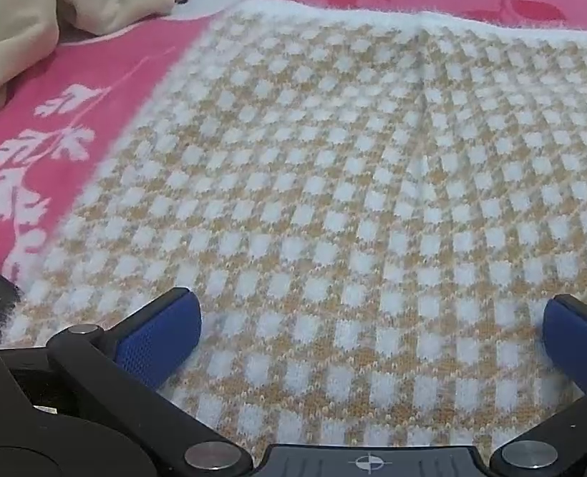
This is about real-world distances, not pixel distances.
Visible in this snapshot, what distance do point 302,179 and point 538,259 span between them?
0.277ft

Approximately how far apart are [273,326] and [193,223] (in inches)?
1.95

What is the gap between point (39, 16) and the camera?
34.5 centimetres

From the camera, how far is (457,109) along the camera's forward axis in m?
0.205

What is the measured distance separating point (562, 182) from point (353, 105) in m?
0.089

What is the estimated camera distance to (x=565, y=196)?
161 millimetres

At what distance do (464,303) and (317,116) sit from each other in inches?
3.89

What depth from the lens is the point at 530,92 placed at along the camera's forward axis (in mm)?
202

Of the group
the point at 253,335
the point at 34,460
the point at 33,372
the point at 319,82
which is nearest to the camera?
the point at 34,460

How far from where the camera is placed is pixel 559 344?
0.119 m

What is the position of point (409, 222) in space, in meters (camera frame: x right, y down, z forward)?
(0.038, -0.005, 0.173)

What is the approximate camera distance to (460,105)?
8.07 inches

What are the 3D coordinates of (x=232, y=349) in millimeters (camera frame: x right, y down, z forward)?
(-17, 31, 148)

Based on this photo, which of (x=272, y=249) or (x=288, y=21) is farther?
(x=288, y=21)

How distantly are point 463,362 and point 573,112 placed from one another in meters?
0.119

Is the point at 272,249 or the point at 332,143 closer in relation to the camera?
the point at 272,249

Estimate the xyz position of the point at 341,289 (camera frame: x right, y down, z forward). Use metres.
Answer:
(0.014, 0.015, 0.156)

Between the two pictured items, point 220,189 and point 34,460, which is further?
point 220,189

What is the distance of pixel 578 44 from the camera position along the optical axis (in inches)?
8.39

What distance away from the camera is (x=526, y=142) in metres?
0.182

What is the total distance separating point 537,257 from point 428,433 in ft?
0.208

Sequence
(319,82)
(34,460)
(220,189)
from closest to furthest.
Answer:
(34,460) < (220,189) < (319,82)

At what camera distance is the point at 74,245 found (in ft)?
0.567
